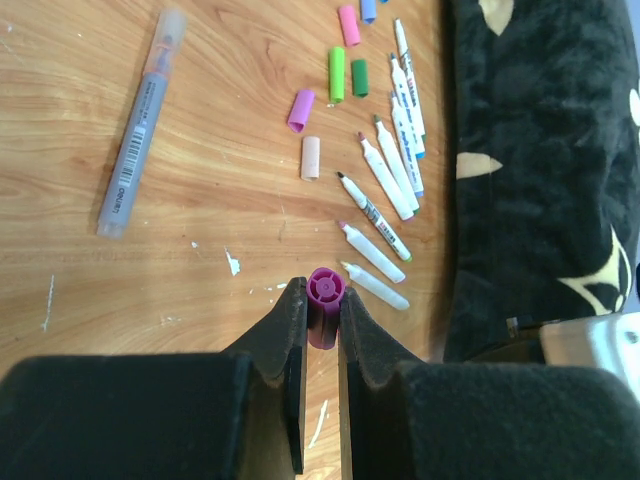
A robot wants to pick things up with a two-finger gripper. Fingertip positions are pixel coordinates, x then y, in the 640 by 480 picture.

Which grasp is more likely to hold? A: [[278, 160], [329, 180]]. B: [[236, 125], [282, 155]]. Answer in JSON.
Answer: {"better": "A", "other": "misses"}

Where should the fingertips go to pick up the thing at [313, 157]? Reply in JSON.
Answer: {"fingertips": [[287, 148], [323, 170]]}

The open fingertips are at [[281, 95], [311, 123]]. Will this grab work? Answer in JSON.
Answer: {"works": true}

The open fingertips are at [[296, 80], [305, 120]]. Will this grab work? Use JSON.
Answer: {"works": false, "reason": "slips"}

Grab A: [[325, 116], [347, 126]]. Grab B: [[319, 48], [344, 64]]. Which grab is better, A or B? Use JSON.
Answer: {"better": "B", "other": "misses"}

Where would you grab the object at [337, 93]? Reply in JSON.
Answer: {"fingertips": [[318, 57], [345, 73]]}

